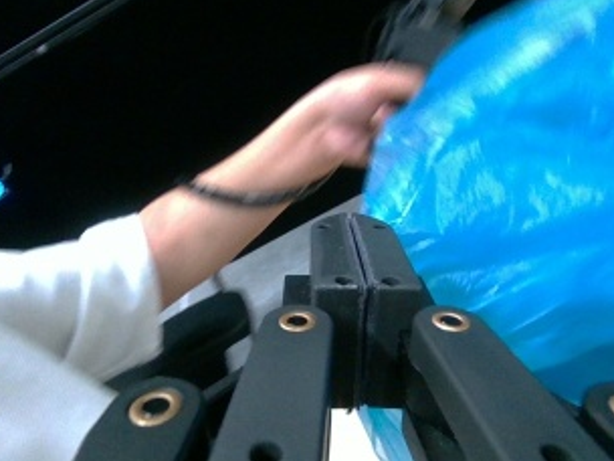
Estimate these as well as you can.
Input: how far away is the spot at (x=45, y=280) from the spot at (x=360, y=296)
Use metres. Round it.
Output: 0.38 metres
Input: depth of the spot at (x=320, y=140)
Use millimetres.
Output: 354 millimetres
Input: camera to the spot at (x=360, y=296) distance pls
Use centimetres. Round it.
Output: 8 centimetres
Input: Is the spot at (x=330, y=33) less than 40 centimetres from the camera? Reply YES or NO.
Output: NO
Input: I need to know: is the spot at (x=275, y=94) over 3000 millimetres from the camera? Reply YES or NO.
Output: NO
